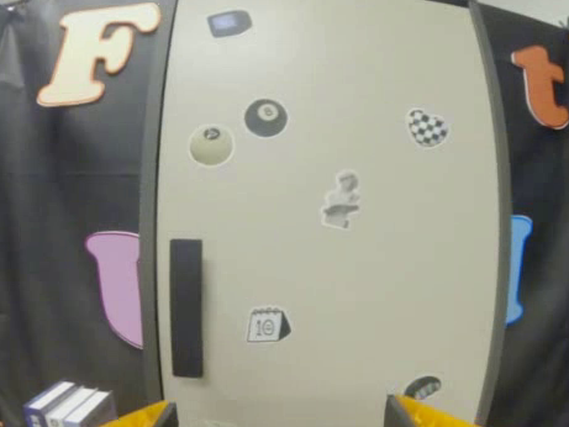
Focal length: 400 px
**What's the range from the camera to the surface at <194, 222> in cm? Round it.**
37 cm

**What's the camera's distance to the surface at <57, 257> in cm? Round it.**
78 cm

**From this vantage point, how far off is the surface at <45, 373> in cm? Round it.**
75 cm

